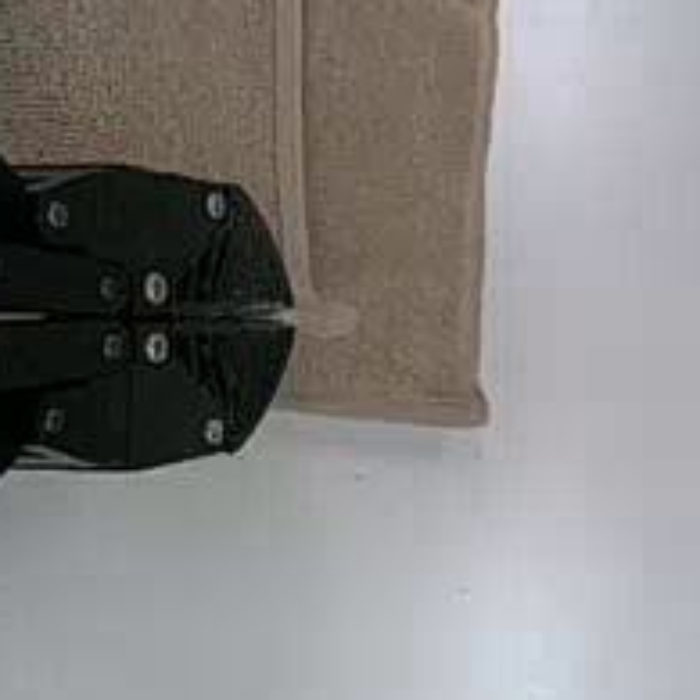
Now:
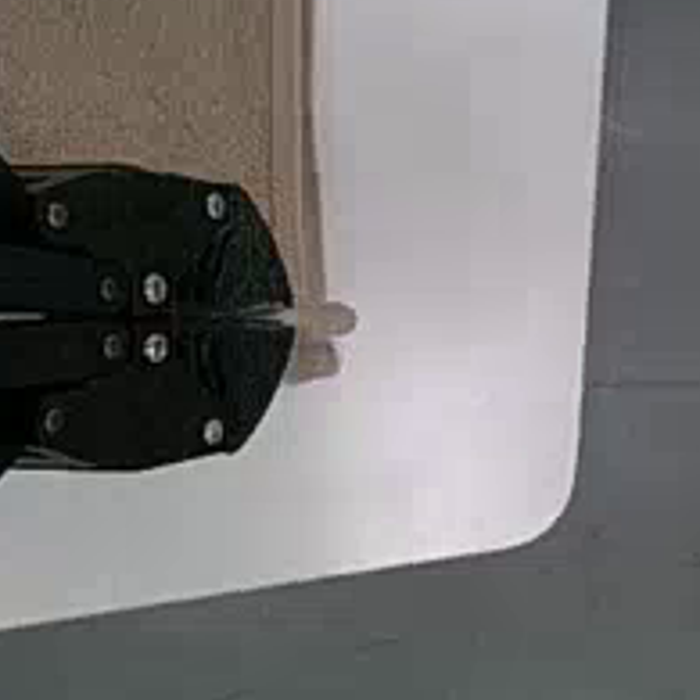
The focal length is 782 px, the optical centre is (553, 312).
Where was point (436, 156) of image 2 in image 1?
[671, 390]
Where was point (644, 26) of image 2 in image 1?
out of view
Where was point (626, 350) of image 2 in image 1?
out of view
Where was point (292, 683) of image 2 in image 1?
out of view
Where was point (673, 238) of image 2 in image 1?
out of view
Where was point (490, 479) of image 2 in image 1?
out of view
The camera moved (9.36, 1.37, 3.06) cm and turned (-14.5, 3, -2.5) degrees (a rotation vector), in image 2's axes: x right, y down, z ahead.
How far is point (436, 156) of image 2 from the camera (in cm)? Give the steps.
Match in image 1: (671, 390)
Lens distortion: small
Without the rotation = (671, 390) rotated by (14.5, -3, 2.5) degrees = (631, 195)
Parallax in x = 631 - 436 = 195 px
Pixels from centre = 631 - 553 = 78 px
Depth = (focal length * move right - pixels from centre * move ahead) / parallax = (782 * 9.36 - 78 * 3.06) / 195 = (7319.52 - 238.68) / 195 = 7080.84 / 195 = 36.3 cm
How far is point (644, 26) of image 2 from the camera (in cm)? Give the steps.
Match in image 1: out of view, so can't triangulate
Estimated depth: about 164.2 cm
